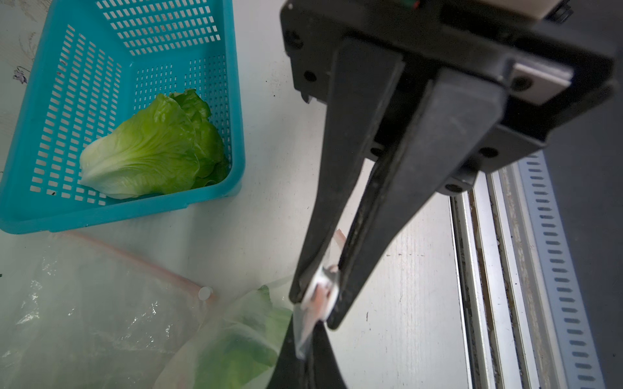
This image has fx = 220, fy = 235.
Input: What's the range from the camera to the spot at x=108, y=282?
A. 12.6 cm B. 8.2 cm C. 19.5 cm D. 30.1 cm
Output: D
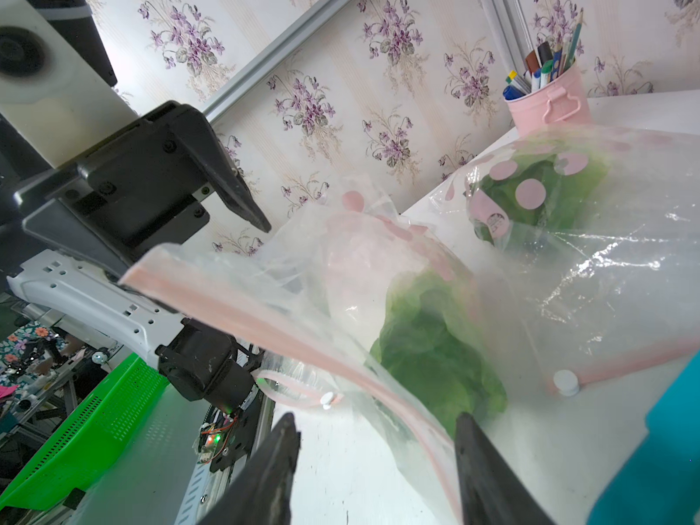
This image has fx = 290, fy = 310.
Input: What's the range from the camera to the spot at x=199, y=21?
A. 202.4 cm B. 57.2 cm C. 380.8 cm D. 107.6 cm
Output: B
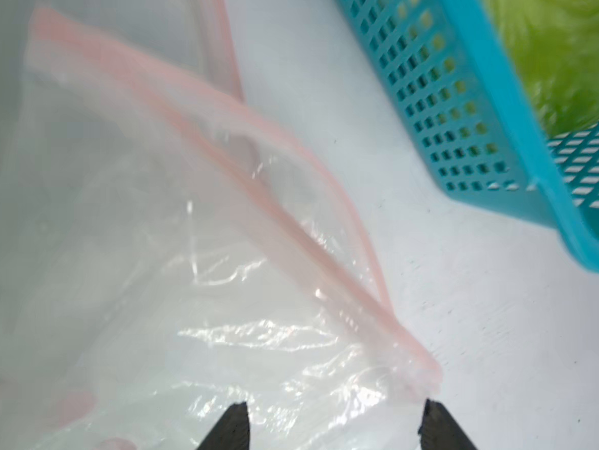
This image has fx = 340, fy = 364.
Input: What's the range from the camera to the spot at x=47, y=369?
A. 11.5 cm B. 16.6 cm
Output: B
